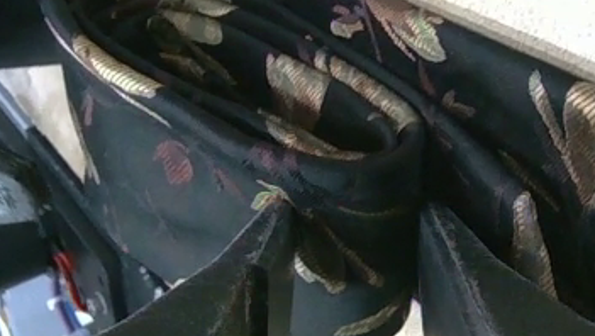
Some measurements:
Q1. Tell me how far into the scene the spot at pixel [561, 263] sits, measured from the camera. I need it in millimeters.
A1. 124 mm.

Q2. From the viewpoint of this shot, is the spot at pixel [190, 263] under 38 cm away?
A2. Yes.

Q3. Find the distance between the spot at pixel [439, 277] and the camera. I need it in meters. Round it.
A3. 0.11 m.

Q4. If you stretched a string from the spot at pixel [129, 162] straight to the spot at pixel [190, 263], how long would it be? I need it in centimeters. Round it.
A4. 3 cm.

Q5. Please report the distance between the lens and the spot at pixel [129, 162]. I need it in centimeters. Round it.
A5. 17 cm.

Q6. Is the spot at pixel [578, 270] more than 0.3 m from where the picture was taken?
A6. No.

